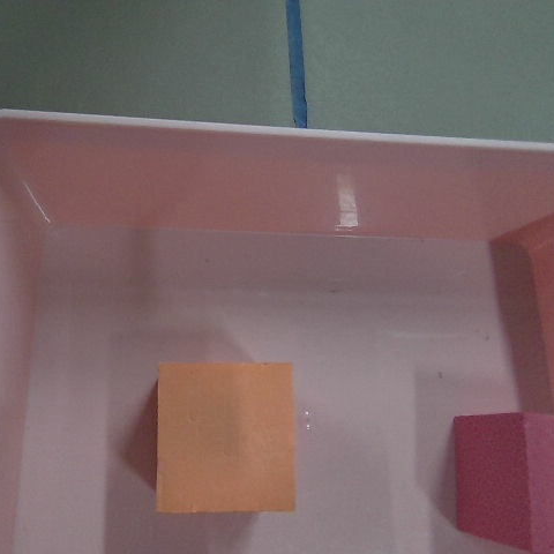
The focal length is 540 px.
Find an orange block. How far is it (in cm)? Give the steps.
Pixel: (226, 414)
Edges: (226, 362), (226, 510)
Apparent span = 510 - 362 = 148 px
True span ~ 6.2 cm
Depth = focal length * true span / apparent span = 540 * 6.2 / 148 = 22.6 cm
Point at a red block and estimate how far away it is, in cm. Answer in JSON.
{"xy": [518, 461], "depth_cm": 25.6}
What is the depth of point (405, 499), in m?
0.295
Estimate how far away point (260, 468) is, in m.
0.232
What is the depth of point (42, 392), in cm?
29.0
